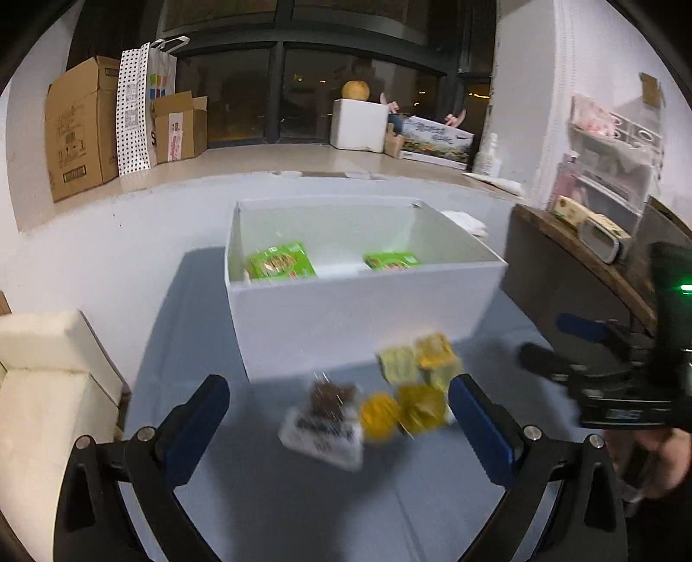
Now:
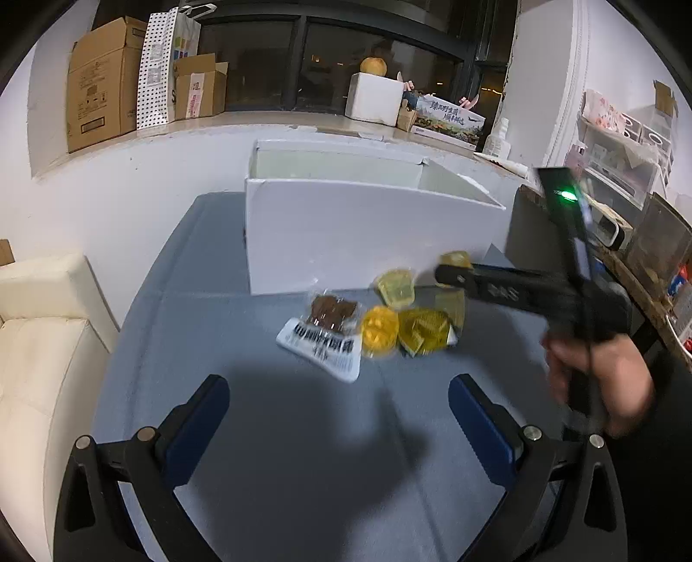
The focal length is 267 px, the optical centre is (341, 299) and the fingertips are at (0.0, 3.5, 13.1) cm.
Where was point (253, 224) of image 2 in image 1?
[241, 325]
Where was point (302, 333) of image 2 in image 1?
[302, 425]
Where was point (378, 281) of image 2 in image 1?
[377, 357]
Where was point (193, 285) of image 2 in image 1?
[190, 372]
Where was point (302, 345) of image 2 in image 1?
[303, 440]
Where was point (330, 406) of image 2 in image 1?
[333, 493]
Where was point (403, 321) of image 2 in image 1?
[403, 409]
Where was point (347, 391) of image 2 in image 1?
[350, 477]
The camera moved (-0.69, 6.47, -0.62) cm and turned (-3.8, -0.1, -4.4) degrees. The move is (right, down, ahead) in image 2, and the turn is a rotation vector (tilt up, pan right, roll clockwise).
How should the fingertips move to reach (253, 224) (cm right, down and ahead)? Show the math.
Same point in image 1: (241, 325)
Lens distortion: too large to triangulate
Estimated depth ≈ 20.7 cm
Right of the camera ≈ -7.3 cm
Down from the camera ≈ -6.3 cm
Offset = (right, down, depth) - fingertips = (-7.3, -6.3, 20.7) - (0.0, 3.5, 13.1) = (-7.3, -9.8, 7.6) cm
Between the fingers? no
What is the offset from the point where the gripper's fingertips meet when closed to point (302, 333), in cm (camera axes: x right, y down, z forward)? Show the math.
Same point in image 1: (302, 425)
Lens distortion: too large to triangulate
Estimated depth ≈ 22.4 cm
Right of the camera = (x - centre x) × depth / focal length = (302 - 341) × 22.4 / 267 = -3.3 cm
Down from the camera = (y - centre y) × depth / focal length = (333 - 299) × 22.4 / 267 = 2.9 cm
Offset = (right, down, depth) - fingertips = (-3.3, 2.9, 22.4) - (0.0, 3.5, 13.1) = (-3.3, -0.6, 9.3) cm
Between the fingers? no
